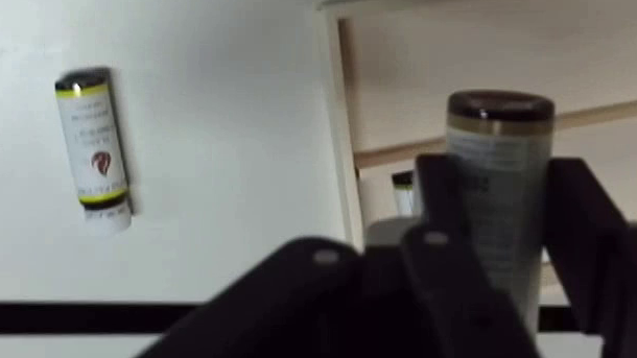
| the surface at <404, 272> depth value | 12.2 cm. |
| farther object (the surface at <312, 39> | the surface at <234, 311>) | The surface at <312, 39>. |
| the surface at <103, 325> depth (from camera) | 43.4 cm. |
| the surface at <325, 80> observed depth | 40.5 cm. |
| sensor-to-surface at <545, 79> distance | 43.3 cm. |
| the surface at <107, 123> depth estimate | 38.2 cm. |
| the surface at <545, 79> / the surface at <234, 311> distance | 36.2 cm. |
